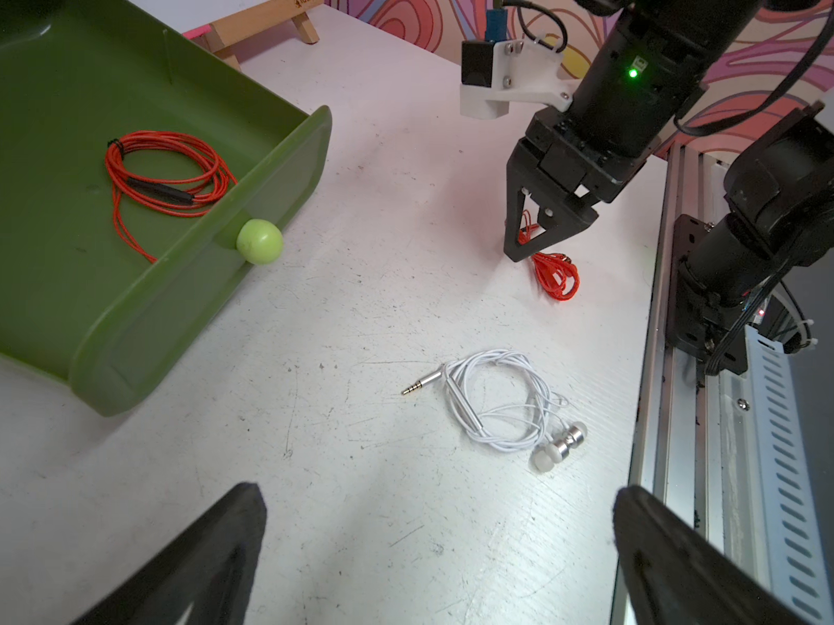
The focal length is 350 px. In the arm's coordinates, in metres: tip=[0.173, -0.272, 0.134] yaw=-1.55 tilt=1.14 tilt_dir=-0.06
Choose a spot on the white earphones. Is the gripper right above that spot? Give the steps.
White earphones: at (502, 399)
Going straight down, the gripper lands at: (406, 553)
Gap right in the image: about 0.063 m
Gap up in the image: about 0.088 m
Image right, in the arm's axes = (cos(yaw), sin(yaw)) = (cos(-1.55), sin(-1.55)) = (0.021, -1.000)
Image up, in the arm's axes = (-sin(yaw), cos(yaw)) = (1.000, 0.021)
Move = gap right * image right + gap up * image up = 0.063 * (0.021, -1.000) + 0.088 * (1.000, 0.021) = (0.089, -0.061) m
Target = tip + move = (0.173, -0.272) + (0.089, -0.061) = (0.262, -0.333) m
Distance to move = sqrt(0.089^2 + (-0.061)^2) = 0.108 m
Lined up (within 0.02 m)? 0.108 >= 0.02, so no
